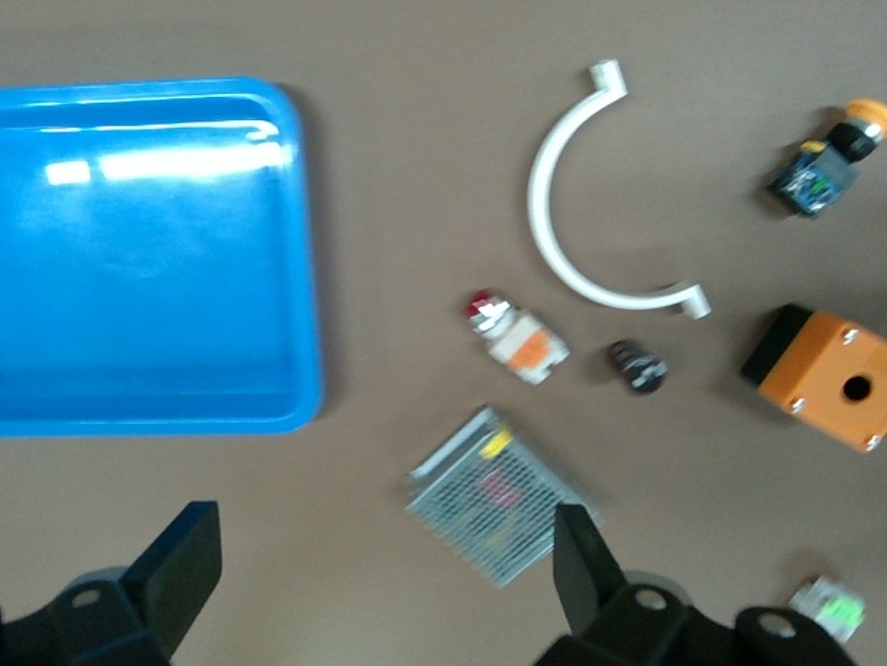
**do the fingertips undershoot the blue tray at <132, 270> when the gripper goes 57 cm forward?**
no

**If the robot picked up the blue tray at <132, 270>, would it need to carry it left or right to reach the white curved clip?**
right

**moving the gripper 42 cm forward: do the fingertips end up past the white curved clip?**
yes

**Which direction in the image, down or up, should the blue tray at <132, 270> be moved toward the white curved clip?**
up

